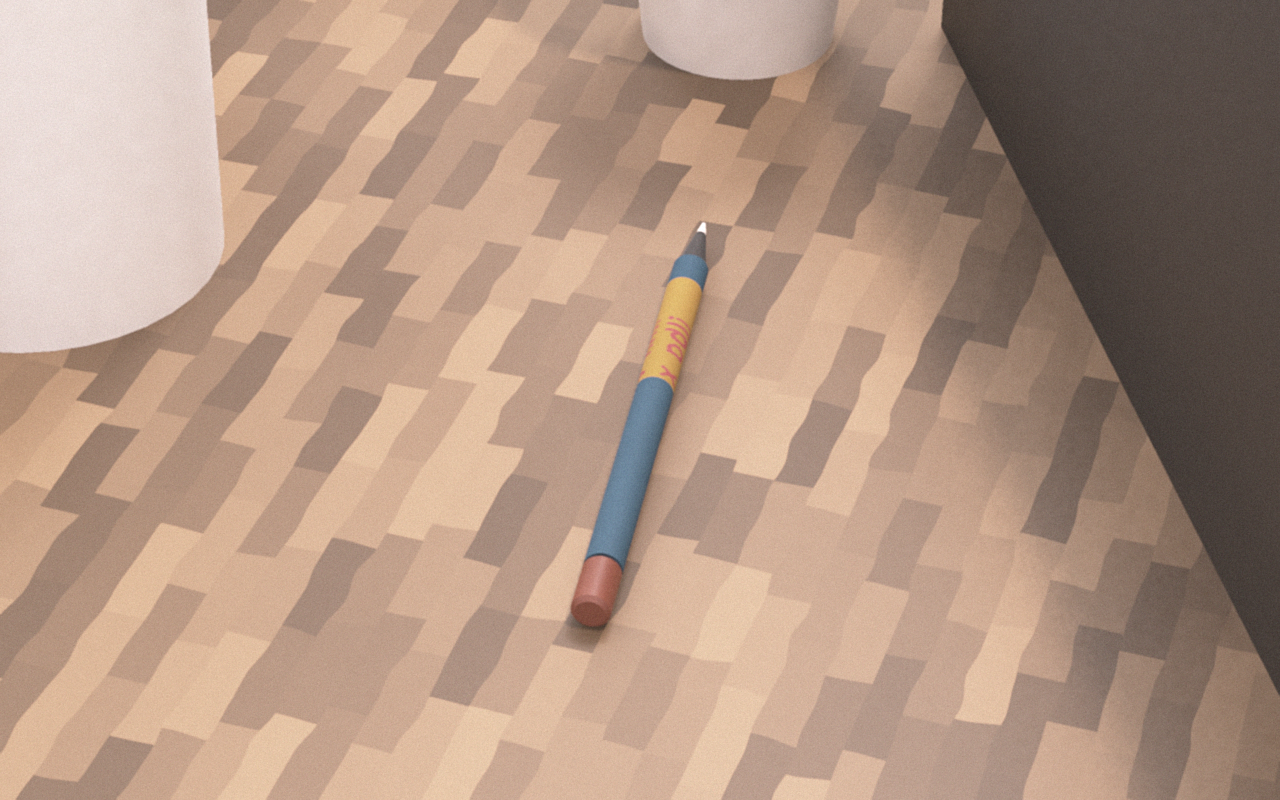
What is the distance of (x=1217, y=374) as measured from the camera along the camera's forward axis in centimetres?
67.8

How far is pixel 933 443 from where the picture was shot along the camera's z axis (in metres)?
0.725

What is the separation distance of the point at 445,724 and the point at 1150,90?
0.202 metres

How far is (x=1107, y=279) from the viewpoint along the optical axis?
2.449 feet

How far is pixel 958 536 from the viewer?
2.294 ft

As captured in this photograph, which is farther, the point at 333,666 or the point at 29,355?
the point at 29,355

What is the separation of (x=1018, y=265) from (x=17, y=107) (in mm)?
235

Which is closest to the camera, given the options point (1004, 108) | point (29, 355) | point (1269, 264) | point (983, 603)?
point (1269, 264)

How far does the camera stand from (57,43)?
2.313 feet

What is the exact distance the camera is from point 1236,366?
2.183 feet

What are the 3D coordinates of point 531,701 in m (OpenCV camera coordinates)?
(-0.021, 0.059, 0.656)

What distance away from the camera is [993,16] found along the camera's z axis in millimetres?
819

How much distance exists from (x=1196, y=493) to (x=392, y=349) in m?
0.183

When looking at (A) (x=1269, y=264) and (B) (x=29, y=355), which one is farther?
(B) (x=29, y=355)

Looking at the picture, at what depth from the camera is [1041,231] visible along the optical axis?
0.793 meters

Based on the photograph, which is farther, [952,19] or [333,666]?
[952,19]

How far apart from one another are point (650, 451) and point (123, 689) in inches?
4.96

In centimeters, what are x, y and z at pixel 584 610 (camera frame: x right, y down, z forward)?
(-1.1, 4.2, 67.1)

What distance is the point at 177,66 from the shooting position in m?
0.732

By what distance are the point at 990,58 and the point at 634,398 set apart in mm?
158

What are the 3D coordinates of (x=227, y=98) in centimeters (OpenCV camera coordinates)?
(-10.4, -7.6, 83.8)

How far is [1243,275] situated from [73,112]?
25.1cm

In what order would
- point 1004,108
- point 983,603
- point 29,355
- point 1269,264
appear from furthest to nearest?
point 1004,108
point 29,355
point 983,603
point 1269,264
